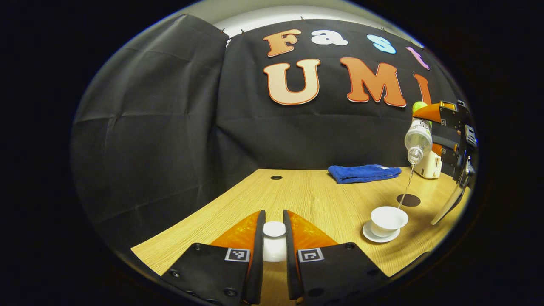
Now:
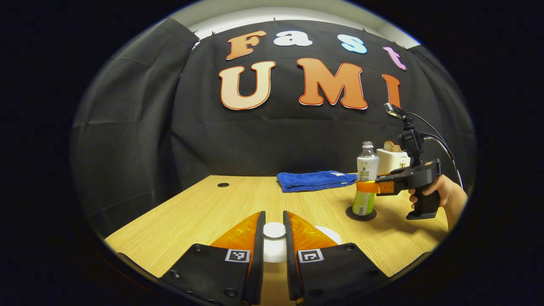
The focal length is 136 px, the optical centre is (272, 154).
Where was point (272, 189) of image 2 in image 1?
[326, 181]
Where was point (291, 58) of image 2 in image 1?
[333, 57]
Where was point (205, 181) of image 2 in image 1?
[256, 174]
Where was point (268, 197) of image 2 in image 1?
[325, 189]
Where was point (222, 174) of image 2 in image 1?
[270, 167]
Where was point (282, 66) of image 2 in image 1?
[326, 64]
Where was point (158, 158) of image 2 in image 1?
[206, 151]
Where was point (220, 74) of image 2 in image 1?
[265, 70]
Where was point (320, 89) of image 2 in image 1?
[365, 87]
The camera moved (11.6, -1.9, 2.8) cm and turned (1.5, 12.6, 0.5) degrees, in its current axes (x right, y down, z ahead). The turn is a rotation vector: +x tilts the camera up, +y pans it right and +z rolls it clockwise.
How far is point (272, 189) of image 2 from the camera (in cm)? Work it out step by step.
Same point in image 1: (326, 181)
Lens distortion: too large to triangulate
Depth ~ 56.3 cm
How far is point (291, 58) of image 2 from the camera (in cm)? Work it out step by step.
Same point in image 1: (333, 57)
Lens distortion: too large to triangulate
Depth ~ 58.2 cm
